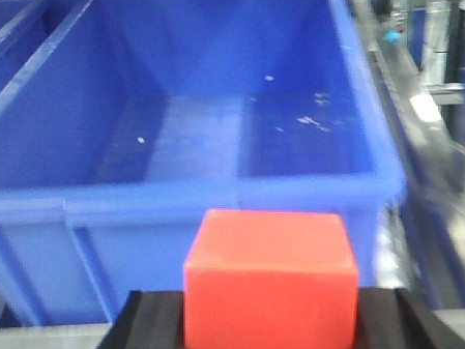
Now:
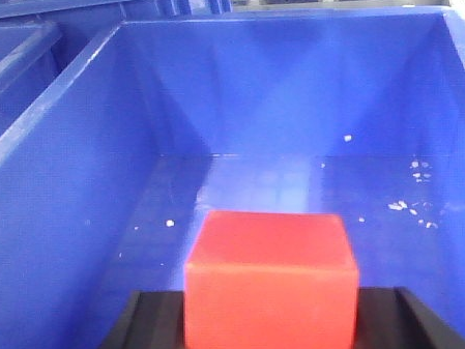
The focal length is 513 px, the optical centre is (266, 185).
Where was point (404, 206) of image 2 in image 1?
[310, 121]
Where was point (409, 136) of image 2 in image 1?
[313, 74]
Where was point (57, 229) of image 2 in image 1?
[66, 128]
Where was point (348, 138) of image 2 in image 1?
[270, 78]
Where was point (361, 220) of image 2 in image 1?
[280, 130]
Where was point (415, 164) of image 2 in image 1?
[318, 94]
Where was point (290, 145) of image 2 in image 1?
[227, 86]
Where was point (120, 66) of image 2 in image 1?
[97, 26]
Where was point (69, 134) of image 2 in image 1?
[69, 66]
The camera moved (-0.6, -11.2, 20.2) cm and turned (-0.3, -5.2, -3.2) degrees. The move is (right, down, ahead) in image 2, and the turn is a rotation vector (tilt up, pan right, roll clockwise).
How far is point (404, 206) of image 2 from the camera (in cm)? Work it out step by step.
Same point in image 1: (310, 121)
Lens distortion: small
Corrected for the turn = (310, 121) rotated by (0.3, 5.2, 3.2) degrees = (361, 121)
Disparity in y = 121 - 206 = -85 px
Pixels from centre = 121 - 185 = -64 px
Depth = (focal length * move down - pixels from centre * move ahead) / disparity = (513 * (-11.2) - (-64) * 20.2) / (-85) = (-5745.6 - (-1292.8)) / (-85) = -4452.8 / (-85) = 52.4 cm
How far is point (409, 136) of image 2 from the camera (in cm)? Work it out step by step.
Same point in image 1: (313, 74)
Lens distortion: small
Corrected for the turn = (313, 74) rotated by (0.3, 5.2, 3.2) degrees = (367, 74)
Disparity in y = 74 - 136 = -62 px
Pixels from centre = 74 - 185 = -111 px
Depth = (focal length * move down - pixels from centre * move ahead) / disparity = (513 * (-11.2) - (-111) * 20.2) / (-62) = (-5745.6 - (-2242.2)) / (-62) = -3503.4 / (-62) = 56.5 cm
